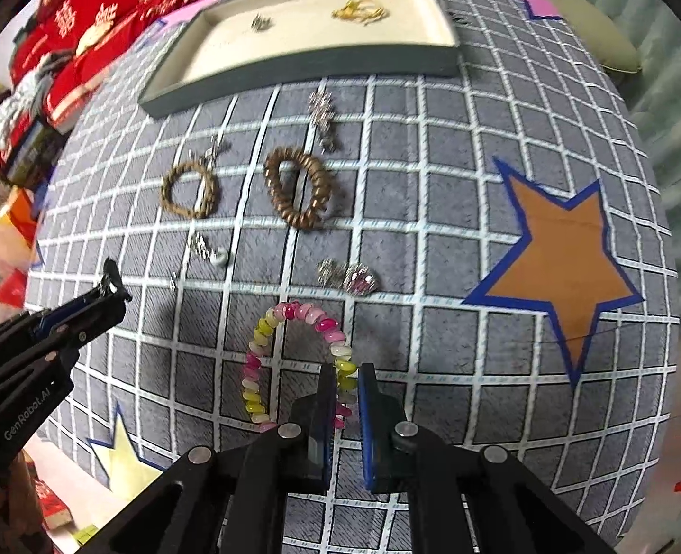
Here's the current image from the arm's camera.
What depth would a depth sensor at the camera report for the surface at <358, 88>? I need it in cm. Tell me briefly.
About 19.4 centimetres.
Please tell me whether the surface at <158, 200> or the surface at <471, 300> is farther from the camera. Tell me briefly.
The surface at <158, 200> is further away.
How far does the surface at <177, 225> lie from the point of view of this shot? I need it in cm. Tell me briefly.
About 19.0 centimetres from the camera.
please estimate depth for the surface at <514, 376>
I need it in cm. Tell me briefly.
Roughly 14.1 centimetres.
